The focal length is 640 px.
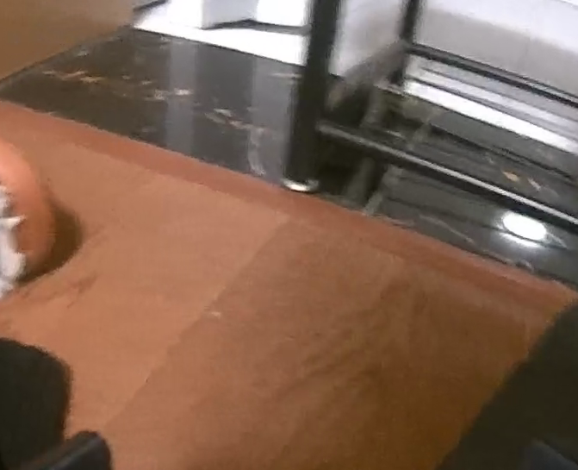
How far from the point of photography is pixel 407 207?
511 millimetres

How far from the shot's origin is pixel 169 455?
0.960 feet

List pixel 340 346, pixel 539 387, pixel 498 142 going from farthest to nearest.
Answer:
pixel 498 142
pixel 340 346
pixel 539 387

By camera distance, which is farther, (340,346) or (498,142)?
(498,142)

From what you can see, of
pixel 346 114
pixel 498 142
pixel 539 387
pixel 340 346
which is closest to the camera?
pixel 539 387

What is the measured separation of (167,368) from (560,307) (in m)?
0.275

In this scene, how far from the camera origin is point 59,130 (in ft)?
1.801

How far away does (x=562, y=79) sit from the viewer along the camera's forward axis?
0.938 m

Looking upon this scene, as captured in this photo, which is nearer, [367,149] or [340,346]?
[340,346]

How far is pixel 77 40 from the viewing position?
0.726 meters

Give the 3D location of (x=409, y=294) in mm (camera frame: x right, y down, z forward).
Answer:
(80, 39, 418)

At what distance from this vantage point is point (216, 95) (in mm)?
650

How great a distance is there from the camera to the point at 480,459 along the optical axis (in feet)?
0.898

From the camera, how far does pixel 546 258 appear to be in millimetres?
477

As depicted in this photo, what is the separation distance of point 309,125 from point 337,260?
4.28 inches

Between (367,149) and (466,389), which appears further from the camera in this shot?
(367,149)

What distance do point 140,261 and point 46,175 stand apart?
0.454 feet

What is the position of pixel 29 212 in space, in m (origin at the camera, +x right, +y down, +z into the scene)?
(-0.149, -0.015, 0.347)

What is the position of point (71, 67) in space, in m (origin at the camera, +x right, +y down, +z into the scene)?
(-0.244, -0.191, 0.676)

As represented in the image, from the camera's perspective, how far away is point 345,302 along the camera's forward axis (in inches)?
15.86

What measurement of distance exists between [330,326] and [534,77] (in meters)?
0.707

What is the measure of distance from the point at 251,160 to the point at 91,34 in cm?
35.6

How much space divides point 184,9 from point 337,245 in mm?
523
